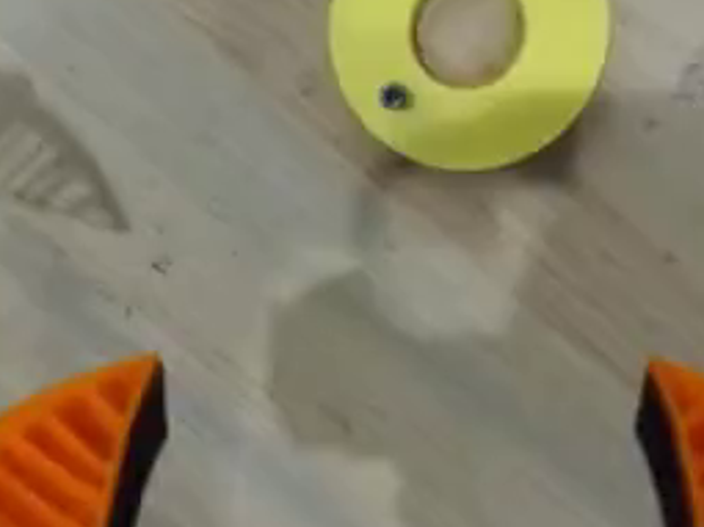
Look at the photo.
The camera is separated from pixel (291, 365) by 362mm.
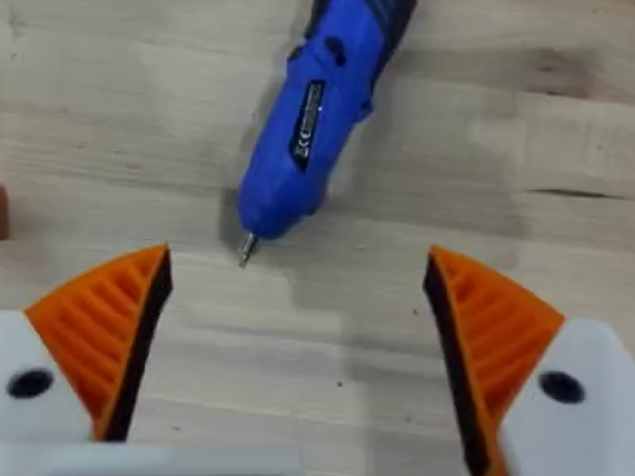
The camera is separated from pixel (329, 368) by 384mm.
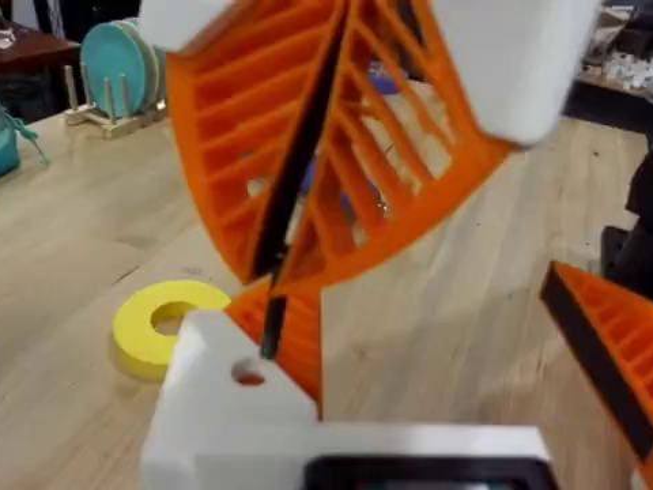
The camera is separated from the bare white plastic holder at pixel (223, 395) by 112mm.
